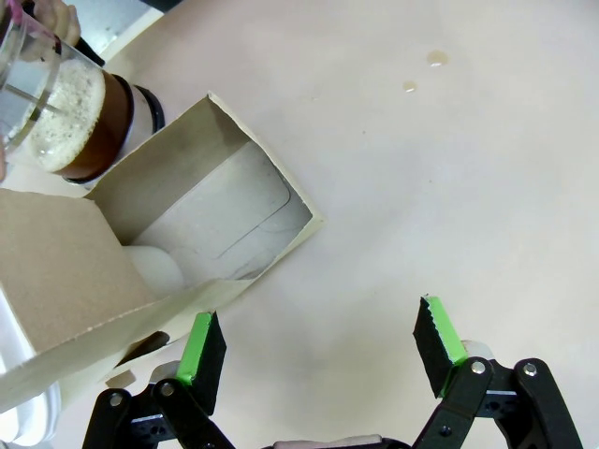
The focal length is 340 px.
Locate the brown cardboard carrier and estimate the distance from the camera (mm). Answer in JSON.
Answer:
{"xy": [65, 272], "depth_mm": 113}

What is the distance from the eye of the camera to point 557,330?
0.679 feet

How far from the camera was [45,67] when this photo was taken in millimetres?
144

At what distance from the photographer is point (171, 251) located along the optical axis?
10.01 inches

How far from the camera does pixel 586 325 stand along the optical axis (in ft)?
0.663

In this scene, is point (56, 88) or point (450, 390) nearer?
point (450, 390)

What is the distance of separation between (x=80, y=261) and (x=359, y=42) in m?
0.248

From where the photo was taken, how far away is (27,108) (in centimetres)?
14.5

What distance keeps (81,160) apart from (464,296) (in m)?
0.289

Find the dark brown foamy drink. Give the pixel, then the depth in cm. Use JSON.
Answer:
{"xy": [98, 132], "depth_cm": 20.0}

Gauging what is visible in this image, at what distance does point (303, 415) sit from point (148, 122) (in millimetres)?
263

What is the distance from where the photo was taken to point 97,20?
4.454ft

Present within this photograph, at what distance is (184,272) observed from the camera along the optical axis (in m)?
0.252

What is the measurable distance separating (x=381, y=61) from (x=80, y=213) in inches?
9.23

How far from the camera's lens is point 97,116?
19.3 centimetres

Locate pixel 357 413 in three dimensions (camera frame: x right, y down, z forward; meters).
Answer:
(0.044, 0.138, 0.227)

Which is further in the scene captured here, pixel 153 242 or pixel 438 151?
pixel 153 242

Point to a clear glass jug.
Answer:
(34, 66)

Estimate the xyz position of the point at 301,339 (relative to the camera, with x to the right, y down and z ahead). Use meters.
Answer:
(0.002, 0.079, 0.236)

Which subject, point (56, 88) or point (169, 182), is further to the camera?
point (169, 182)
